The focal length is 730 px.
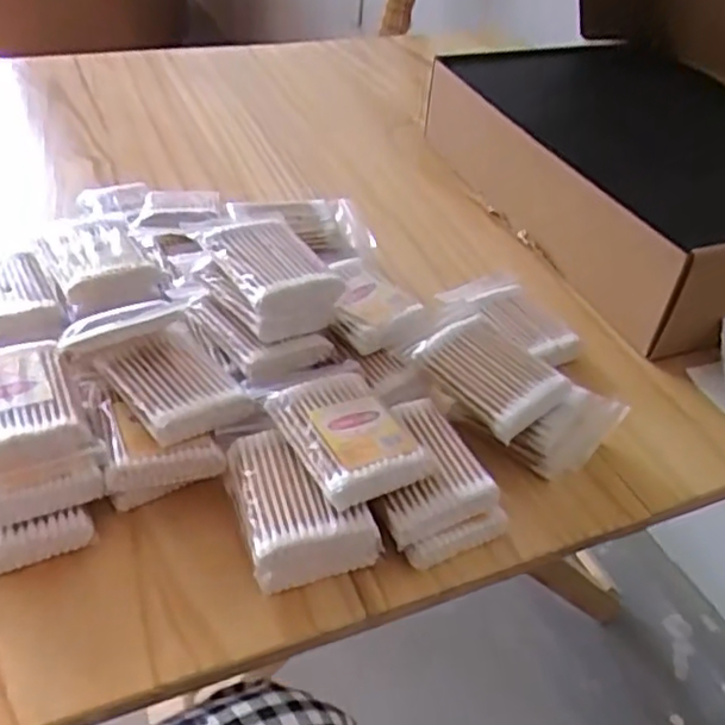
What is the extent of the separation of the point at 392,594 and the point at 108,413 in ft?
0.55

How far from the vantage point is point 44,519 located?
336 mm

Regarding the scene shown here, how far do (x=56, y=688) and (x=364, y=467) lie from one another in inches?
6.08

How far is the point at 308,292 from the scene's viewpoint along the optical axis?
0.39 meters

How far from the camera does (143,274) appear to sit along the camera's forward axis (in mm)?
438

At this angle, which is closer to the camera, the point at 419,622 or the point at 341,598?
the point at 341,598

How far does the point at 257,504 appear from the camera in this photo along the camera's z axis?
33.2 cm

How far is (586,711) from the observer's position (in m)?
0.85

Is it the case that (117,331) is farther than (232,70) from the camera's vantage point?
No

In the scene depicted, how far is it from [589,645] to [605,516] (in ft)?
1.95

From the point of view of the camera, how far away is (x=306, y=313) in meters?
0.40

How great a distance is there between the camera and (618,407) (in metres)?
0.41

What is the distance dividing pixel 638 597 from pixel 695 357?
22.20 inches

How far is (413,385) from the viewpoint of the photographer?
0.40 m

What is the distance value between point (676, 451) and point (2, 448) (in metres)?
0.36

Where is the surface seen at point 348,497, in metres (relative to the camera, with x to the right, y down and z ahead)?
(-0.006, 0.060, 0.326)

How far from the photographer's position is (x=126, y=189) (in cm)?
56.1

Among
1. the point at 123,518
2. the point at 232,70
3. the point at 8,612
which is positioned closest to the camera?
the point at 8,612

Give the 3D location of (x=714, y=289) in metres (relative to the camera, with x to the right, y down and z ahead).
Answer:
(0.220, -0.045, 0.453)

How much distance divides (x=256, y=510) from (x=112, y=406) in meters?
0.11

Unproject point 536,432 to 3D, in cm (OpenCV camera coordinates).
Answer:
(9.2, 3.7, 38.5)

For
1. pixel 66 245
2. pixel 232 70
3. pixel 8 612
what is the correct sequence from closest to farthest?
pixel 8 612 < pixel 66 245 < pixel 232 70
